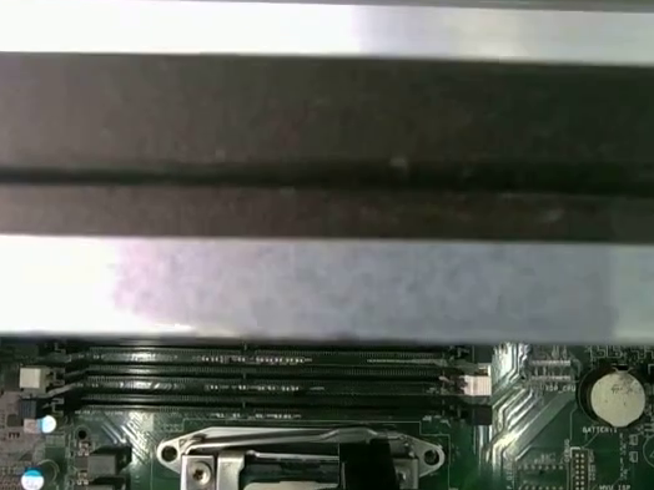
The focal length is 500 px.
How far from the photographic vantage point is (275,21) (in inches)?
8.49

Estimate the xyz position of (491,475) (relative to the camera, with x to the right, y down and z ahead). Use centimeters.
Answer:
(5.9, 8.4, 17.3)

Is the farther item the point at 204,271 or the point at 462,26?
the point at 462,26

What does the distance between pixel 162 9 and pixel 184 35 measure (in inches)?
0.58

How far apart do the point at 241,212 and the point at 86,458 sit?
0.18 meters

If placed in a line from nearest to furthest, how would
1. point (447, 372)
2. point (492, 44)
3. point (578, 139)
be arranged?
point (578, 139) → point (447, 372) → point (492, 44)

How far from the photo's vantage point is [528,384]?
17.7 centimetres

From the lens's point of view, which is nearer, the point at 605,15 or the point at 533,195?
the point at 533,195

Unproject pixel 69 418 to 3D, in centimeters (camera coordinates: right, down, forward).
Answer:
(-9.3, 6.2, 17.6)

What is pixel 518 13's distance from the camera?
8.50 inches

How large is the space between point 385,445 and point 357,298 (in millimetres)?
129

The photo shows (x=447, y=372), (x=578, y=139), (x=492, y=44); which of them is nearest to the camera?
(x=578, y=139)

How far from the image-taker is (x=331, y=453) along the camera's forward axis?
0.561 ft

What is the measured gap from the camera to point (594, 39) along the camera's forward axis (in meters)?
0.21

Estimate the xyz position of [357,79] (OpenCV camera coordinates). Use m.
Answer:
(0.002, -0.010, 0.032)

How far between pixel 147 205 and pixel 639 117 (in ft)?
0.10

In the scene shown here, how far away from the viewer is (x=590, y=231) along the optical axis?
0.03m

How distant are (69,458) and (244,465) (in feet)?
0.21

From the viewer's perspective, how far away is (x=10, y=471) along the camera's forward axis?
0.570ft

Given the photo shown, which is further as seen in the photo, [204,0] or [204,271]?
[204,0]

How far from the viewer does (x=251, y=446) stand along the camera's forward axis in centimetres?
17.2

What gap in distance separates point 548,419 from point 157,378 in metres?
0.14

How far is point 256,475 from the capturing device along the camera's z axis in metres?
0.17
